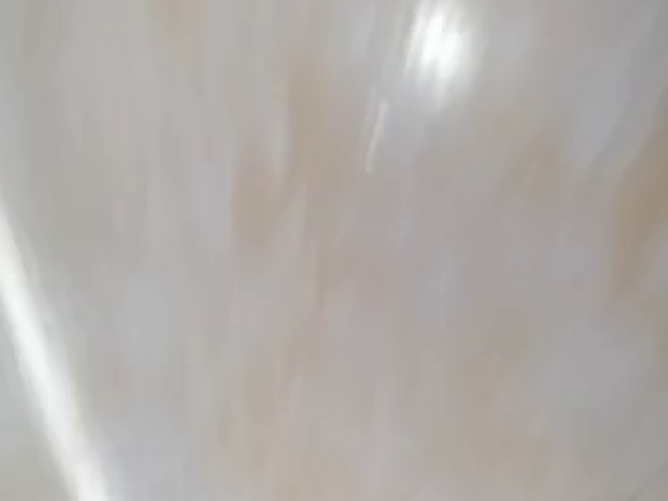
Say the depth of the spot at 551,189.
228 millimeters.
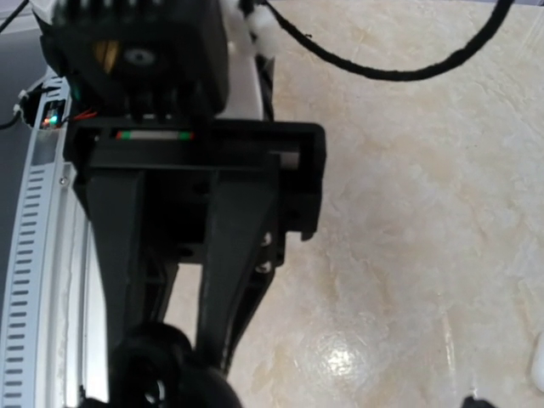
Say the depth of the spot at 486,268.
412 millimeters.
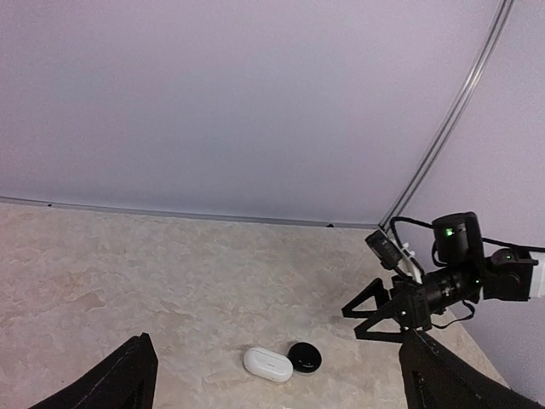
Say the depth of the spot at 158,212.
559 millimeters.
